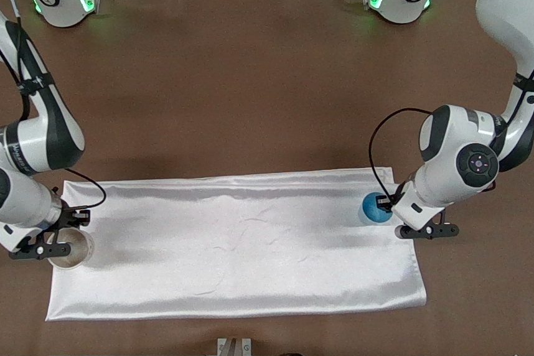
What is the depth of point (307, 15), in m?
1.280
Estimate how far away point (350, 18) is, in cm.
126.7
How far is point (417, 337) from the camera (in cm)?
95.8
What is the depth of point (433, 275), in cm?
100.2
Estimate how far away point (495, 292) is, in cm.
99.1
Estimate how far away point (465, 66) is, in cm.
120.8
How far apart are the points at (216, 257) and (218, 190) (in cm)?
16.8
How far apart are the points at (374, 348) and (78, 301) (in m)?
0.712
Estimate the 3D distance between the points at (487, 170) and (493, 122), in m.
0.110
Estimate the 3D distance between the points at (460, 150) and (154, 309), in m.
0.741
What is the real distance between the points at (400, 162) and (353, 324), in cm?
43.5
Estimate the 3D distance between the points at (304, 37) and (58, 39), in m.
0.756
